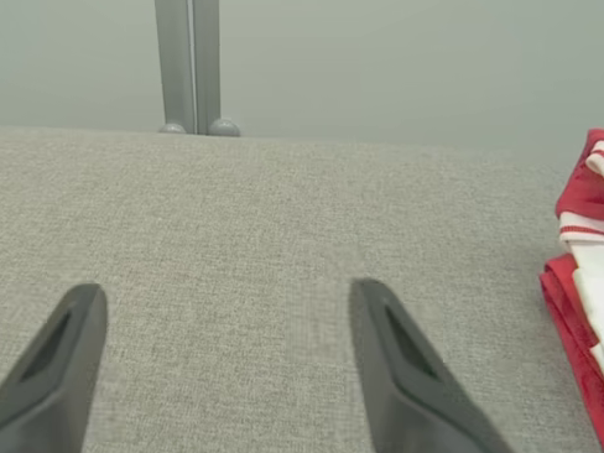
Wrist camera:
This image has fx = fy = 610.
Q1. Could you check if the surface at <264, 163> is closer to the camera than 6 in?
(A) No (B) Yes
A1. A

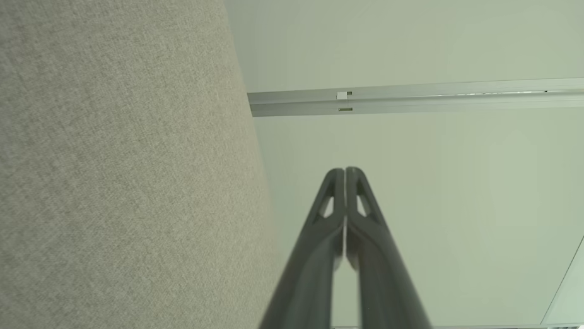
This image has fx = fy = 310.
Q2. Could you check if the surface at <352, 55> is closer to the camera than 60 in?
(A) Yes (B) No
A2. A

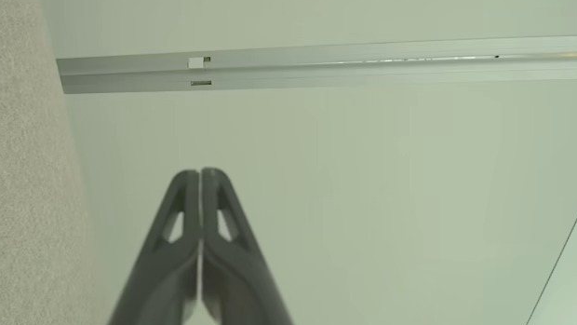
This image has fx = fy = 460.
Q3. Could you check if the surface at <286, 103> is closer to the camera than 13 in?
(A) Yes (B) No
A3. B

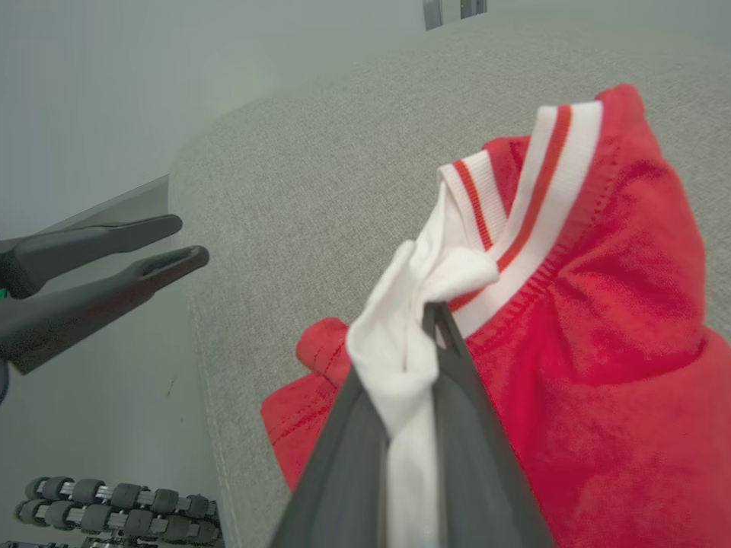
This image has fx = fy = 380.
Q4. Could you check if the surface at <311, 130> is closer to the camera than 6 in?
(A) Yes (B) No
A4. B

